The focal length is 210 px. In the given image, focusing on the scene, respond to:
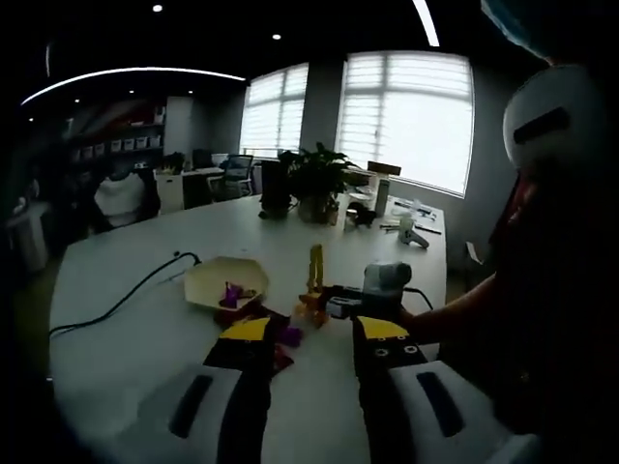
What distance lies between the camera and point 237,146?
381.1 cm

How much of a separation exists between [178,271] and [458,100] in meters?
2.73

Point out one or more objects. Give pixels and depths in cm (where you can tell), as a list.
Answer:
- office chair (235, 174): 271.1 cm
- large white table (145, 338)
- potted plant (314, 184): 92.4 cm

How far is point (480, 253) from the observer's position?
1.76 metres

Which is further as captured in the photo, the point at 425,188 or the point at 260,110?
the point at 260,110

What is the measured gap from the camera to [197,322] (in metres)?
0.32

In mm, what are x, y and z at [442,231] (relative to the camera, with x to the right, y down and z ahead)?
(754, 11, 1037)

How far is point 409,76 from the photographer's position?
1.73m

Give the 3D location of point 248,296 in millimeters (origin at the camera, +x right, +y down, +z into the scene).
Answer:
(-148, 147, 413)

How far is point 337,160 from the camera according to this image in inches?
37.48

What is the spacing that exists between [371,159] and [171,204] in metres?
2.68

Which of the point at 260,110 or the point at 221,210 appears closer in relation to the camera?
the point at 221,210

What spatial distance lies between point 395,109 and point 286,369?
2.59 meters

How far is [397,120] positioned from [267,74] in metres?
2.59

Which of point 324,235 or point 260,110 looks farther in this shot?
point 260,110

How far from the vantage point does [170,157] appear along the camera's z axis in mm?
2350

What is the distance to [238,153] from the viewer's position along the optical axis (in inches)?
150.95

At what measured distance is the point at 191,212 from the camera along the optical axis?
91.8 cm
